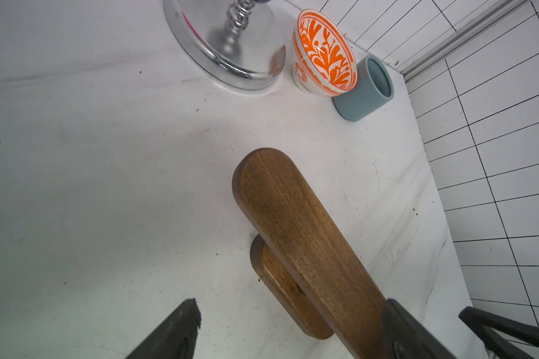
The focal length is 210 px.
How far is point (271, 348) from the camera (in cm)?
20.3
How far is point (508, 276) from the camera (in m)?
0.507
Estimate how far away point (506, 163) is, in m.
0.505
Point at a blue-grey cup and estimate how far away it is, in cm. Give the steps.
Location: (372, 93)
Opposite edges: (335, 107), (387, 71)
Apparent size = sqrt((387 - 335)^2 + (107 - 71)^2) = 63 px
Physical size: about 10.1 cm
Distance = focal length * physical size / apparent size = 210 * 10.1 / 63 = 33.7 cm
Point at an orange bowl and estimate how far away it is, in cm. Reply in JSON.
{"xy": [317, 32], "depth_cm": 31.3}
